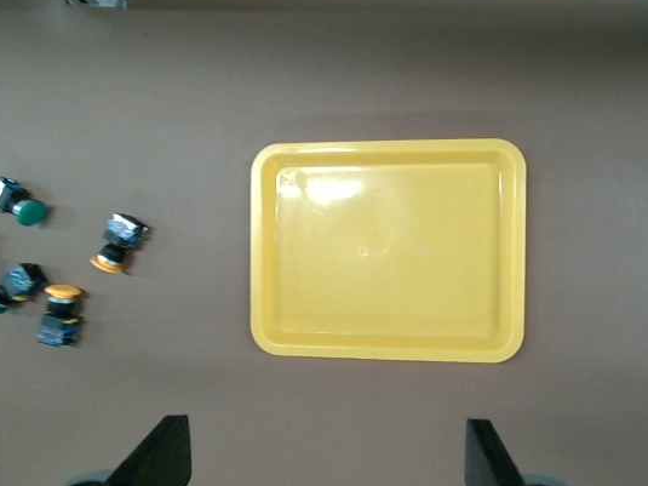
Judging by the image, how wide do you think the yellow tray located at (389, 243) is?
I'd estimate 33.4 centimetres.
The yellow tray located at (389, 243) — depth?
It's 59.4 centimetres away.
